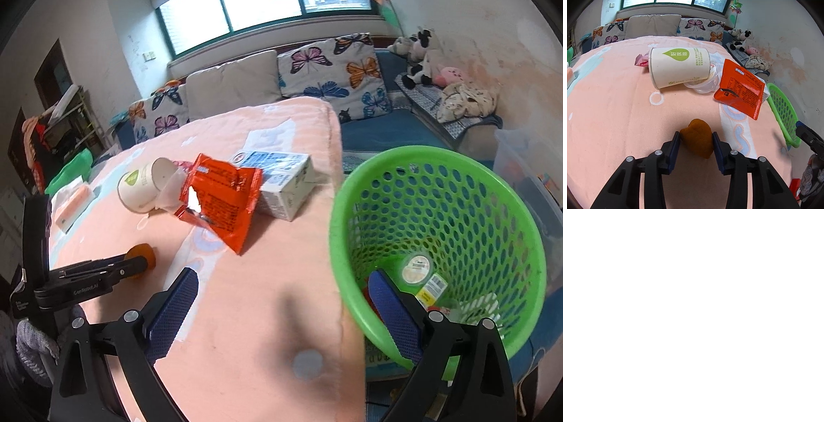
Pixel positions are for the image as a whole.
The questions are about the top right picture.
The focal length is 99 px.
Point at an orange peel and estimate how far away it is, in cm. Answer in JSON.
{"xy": [698, 138], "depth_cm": 10.9}
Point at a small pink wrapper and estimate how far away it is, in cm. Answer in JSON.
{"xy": [641, 61], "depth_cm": 15.4}
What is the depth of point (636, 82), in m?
0.165
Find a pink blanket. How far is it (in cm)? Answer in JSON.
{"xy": [615, 104], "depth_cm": 12.7}
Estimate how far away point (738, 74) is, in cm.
16.0
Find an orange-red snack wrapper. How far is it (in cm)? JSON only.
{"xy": [740, 88], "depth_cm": 16.3}
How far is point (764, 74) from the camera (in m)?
0.799
